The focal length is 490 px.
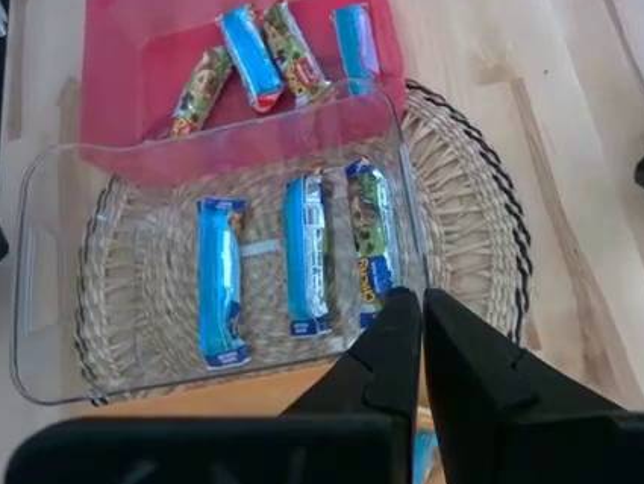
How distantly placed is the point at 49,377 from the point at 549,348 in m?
0.395

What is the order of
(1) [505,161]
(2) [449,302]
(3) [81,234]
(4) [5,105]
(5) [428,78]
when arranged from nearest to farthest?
(2) [449,302], (1) [505,161], (5) [428,78], (3) [81,234], (4) [5,105]

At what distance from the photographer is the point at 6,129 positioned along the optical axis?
515mm

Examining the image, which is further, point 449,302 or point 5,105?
point 5,105

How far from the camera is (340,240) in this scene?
39.5 centimetres

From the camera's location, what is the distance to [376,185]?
37.8 cm

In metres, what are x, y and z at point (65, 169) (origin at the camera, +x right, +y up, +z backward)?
(-0.234, 0.068, -0.484)

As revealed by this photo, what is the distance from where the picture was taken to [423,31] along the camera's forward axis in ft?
1.422

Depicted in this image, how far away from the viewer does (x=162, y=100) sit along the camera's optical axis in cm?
47.6

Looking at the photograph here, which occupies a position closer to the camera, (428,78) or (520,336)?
(520,336)

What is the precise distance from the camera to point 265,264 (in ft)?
1.332

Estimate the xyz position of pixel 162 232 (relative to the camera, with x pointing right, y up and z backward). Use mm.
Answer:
(-133, 8, -439)

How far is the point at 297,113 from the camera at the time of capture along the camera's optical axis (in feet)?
1.147

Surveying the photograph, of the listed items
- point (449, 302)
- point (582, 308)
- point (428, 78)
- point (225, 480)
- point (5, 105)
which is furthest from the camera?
point (5, 105)

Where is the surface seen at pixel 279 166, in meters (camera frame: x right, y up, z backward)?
(-0.034, 0.065, -0.425)

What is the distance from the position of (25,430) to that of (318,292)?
0.870ft

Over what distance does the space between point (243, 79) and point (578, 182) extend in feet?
0.952

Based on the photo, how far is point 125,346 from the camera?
16.51 inches

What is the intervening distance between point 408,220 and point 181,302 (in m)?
0.195

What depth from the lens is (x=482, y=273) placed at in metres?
0.363

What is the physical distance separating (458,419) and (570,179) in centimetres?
34.7

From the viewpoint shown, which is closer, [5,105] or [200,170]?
[200,170]

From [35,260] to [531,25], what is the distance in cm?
48.3
